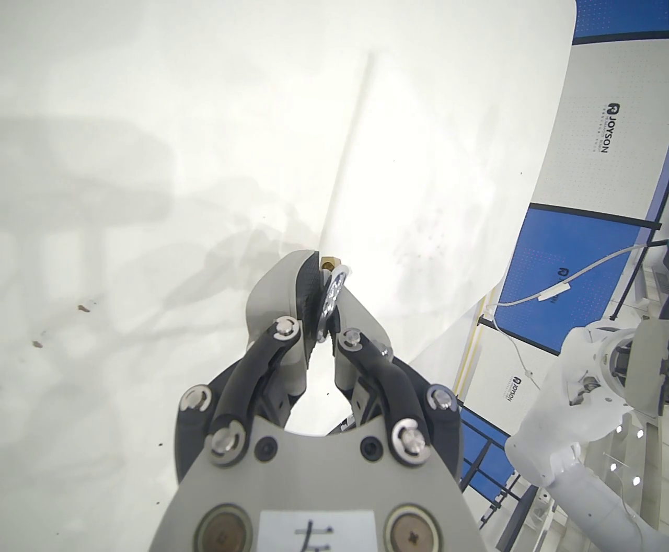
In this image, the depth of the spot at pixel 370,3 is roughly 13.6 centimetres.
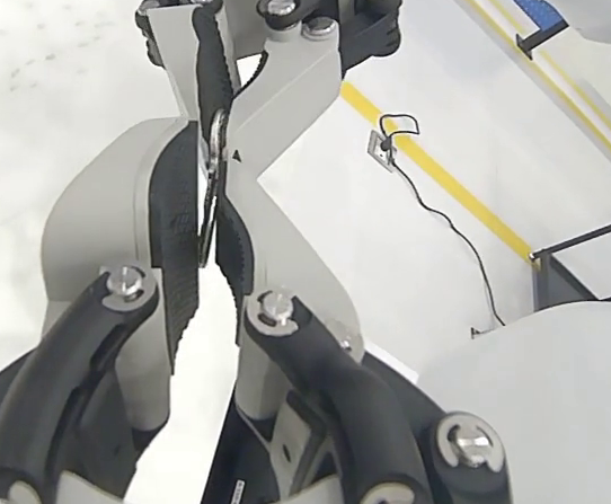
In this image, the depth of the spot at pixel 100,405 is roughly 8.5 centimetres.
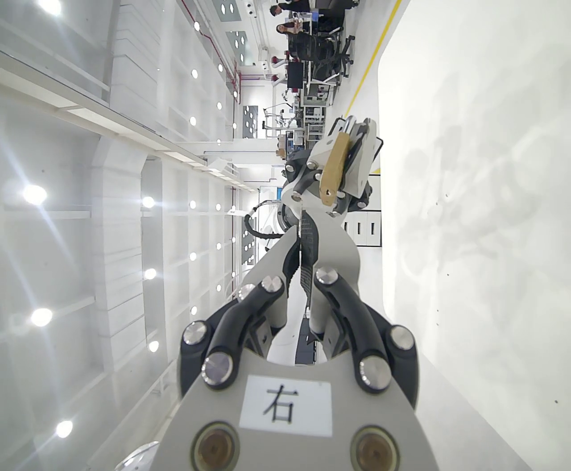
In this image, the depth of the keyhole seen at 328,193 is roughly 14.9 centimetres.
